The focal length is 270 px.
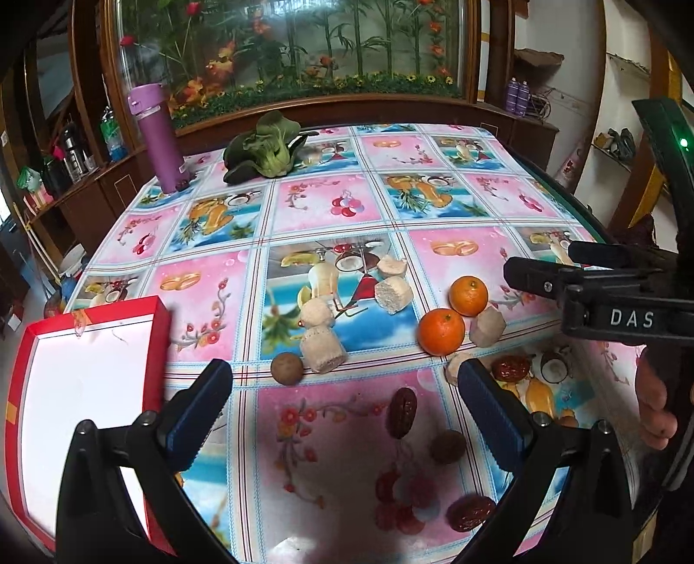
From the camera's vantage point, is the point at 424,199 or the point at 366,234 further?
the point at 424,199

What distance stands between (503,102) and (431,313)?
5.196 feet

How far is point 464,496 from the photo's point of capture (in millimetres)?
111

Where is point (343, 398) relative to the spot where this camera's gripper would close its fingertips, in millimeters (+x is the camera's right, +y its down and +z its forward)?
(0, 39, 34)

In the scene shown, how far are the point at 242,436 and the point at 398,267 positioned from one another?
0.583ft

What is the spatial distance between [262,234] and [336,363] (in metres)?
0.175

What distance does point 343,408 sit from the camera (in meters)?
0.160

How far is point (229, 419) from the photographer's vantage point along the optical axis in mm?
153

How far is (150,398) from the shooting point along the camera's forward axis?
5.57 inches

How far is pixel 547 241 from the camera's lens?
10.31 inches

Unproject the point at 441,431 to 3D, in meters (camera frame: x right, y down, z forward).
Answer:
(0.062, 0.093, 0.144)

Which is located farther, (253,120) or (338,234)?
(253,120)

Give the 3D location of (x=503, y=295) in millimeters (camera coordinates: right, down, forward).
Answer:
(146, 9, 213)

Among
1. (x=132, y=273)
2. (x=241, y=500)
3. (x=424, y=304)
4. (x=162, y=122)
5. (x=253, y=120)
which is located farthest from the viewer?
(x=253, y=120)

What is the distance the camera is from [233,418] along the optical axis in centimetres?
15.4

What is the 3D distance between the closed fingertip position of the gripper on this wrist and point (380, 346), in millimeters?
65

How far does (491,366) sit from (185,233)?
14.37 inches

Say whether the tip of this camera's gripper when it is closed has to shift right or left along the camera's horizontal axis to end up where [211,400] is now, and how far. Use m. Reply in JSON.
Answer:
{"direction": "left", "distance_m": 0.050}

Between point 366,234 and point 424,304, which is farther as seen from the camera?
point 366,234

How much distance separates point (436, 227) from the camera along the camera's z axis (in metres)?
0.278

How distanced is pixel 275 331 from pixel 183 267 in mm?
148

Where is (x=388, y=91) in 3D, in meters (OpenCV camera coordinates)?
(0.216, -0.943, 1.034)

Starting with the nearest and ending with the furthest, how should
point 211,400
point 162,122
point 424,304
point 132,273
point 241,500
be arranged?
point 211,400, point 241,500, point 424,304, point 132,273, point 162,122

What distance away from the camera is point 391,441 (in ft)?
0.469

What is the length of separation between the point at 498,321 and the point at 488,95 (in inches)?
65.17

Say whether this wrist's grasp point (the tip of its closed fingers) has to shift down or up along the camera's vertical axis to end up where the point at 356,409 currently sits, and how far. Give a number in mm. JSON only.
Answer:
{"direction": "down", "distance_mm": 45}

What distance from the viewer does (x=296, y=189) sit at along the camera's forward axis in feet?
1.142
